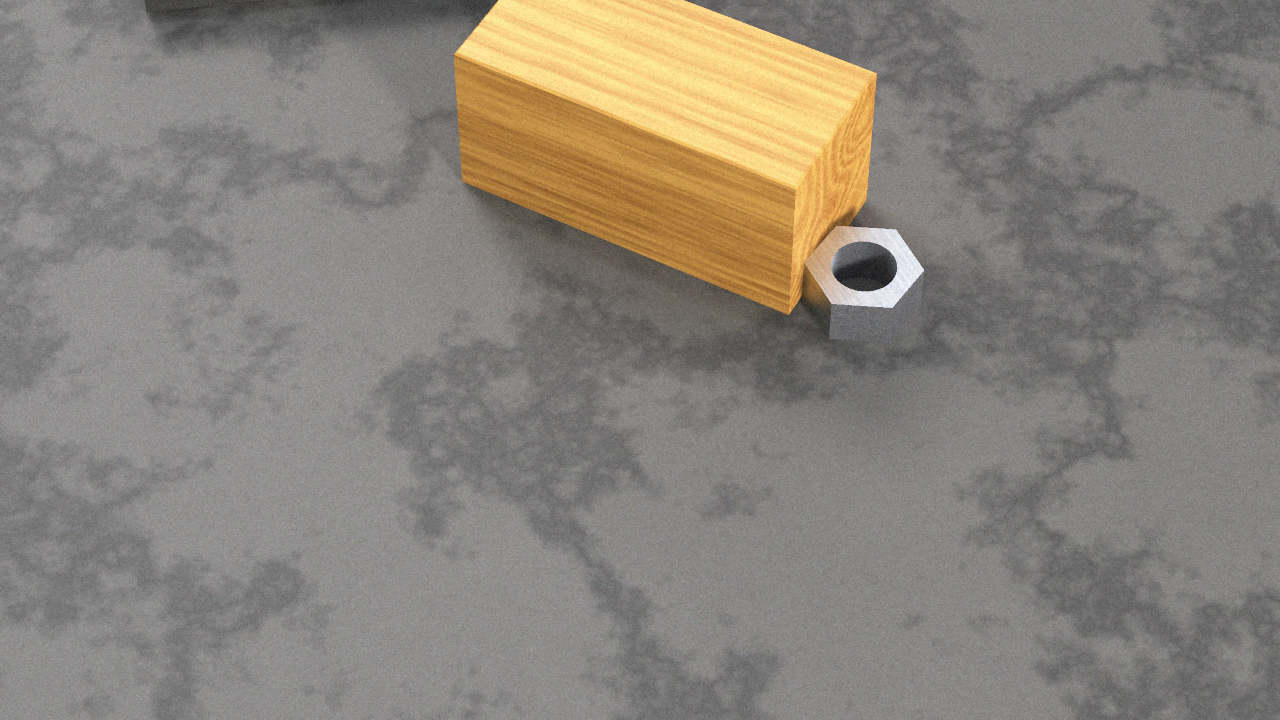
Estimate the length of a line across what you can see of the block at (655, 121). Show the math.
Actual size: about 10.9 cm
Opposite edges: (463, 43), (861, 205)
Size in pixels = sqrt((861 - 463)^2 + (205 - 43)^2) = 430 px
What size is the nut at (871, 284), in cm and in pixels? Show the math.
Actual size: about 2.9 cm
Opposite edges: (803, 280), (921, 287)
Size in pixels = sqrt((921 - 803)^2 + (287 - 280)^2) = 118 px
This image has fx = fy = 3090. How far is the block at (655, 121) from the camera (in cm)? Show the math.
Depth = focal length * actual size / size in pixels = 3090 * 10.9 / 430 = 78.3 cm
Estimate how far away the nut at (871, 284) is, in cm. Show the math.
Depth = focal length * actual size / size in pixels = 3090 * 2.9 / 118 = 75.9 cm
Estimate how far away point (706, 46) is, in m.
0.762
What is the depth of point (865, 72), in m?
0.757
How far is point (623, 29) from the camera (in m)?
0.766
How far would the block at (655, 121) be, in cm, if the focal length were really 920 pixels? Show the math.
Depth = focal length * actual size / size in pixels = 920 * 10.9 / 430 = 23.3 cm
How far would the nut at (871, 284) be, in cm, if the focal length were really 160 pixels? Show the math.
Depth = focal length * actual size / size in pixels = 160 * 2.9 / 118 = 3.9 cm
